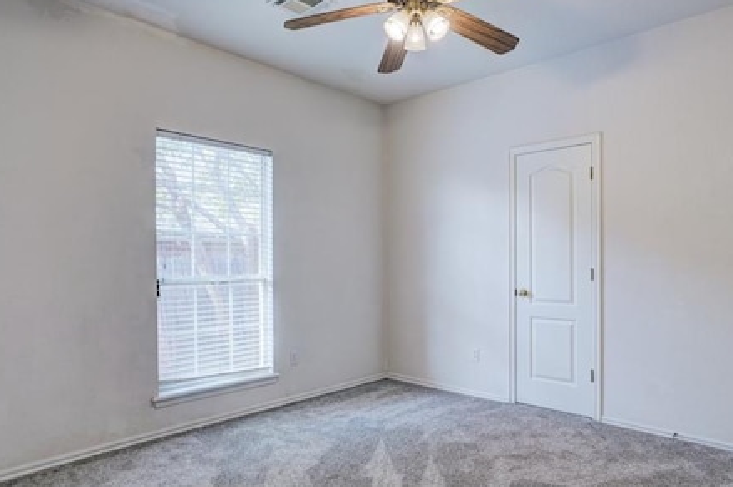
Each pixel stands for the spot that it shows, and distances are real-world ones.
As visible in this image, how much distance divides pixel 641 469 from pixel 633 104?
95.9 inches

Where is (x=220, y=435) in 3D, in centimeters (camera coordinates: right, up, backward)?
(-101, -134, -364)

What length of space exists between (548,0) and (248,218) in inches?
105

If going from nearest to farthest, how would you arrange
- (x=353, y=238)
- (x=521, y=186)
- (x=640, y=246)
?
(x=640, y=246) < (x=521, y=186) < (x=353, y=238)

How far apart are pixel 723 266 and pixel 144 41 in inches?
161

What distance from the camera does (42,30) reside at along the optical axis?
128 inches

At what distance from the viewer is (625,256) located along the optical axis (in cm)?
360

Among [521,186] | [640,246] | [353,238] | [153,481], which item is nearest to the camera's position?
[153,481]

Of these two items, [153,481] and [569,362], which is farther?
[569,362]

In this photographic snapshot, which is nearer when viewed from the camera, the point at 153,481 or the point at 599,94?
the point at 153,481

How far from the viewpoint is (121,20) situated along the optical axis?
354 cm

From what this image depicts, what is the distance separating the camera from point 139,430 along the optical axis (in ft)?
11.6

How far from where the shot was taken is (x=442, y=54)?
4007 mm

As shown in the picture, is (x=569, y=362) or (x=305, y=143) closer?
(x=569, y=362)

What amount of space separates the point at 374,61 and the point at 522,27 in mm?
1199

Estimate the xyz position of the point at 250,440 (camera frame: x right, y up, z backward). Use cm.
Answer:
(-78, -134, -353)

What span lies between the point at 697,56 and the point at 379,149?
2.88 metres

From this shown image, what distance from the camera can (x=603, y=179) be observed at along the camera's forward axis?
12.2ft

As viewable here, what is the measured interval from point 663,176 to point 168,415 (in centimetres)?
382

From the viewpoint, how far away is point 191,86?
153 inches

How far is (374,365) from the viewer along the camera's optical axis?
5149 millimetres

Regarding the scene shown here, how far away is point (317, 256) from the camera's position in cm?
468

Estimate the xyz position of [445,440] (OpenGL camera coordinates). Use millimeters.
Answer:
(543, -1335, -3413)
